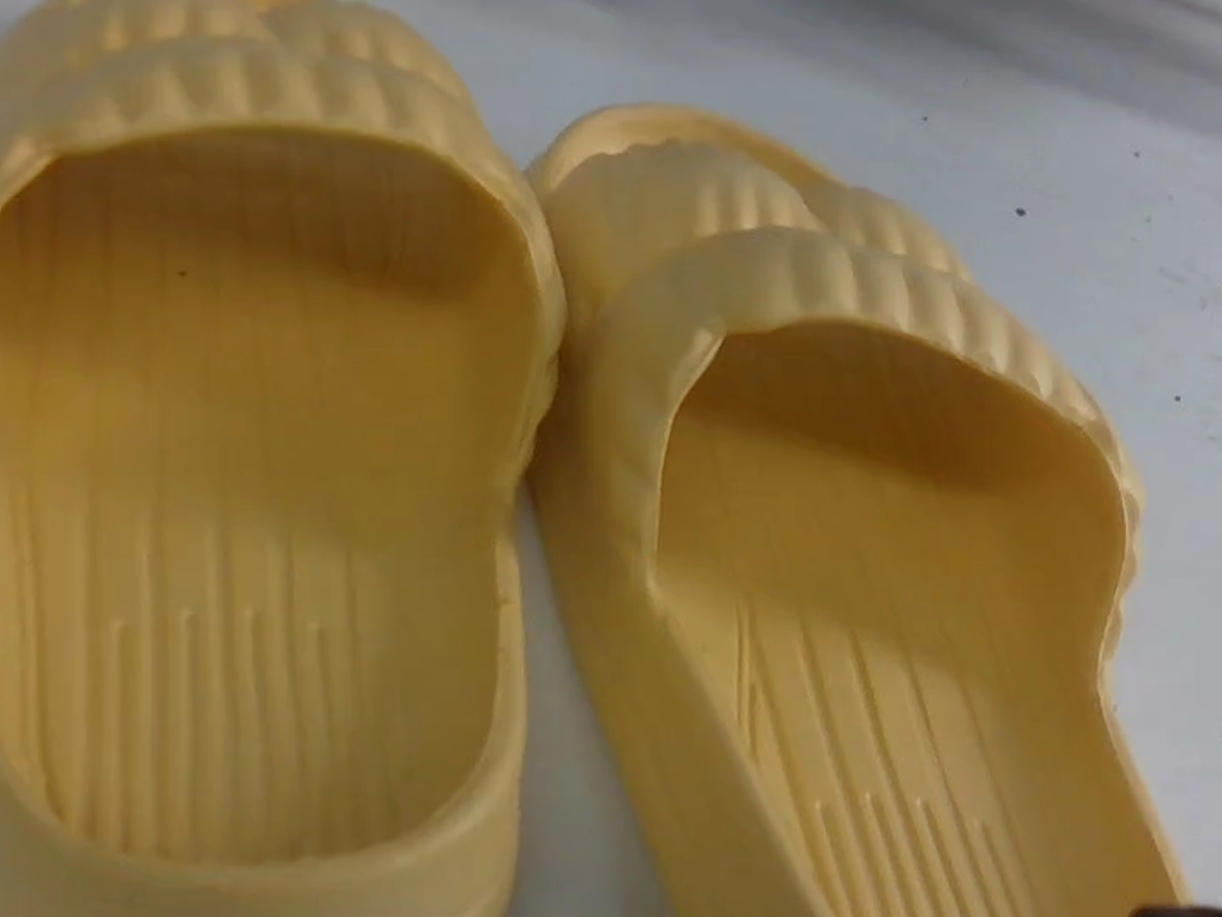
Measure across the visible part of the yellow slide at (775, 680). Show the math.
Physical size ≈ 9.3 cm
Opposite edges: (592, 702), (1116, 642)
Size in the image = √((1116 − 592)² + (702 − 642)²) = 527 px
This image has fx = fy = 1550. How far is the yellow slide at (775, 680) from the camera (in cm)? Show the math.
Depth = focal length × physical size / size in the image = 1550 × 9.3 / 527 = 27.4 cm
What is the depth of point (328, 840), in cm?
20.8
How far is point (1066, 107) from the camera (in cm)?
50.0
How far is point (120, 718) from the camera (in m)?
0.21
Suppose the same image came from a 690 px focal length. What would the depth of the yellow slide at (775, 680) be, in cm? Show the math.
Depth = focal length × physical size / size in the image = 690 × 9.3 / 527 = 12.2 cm
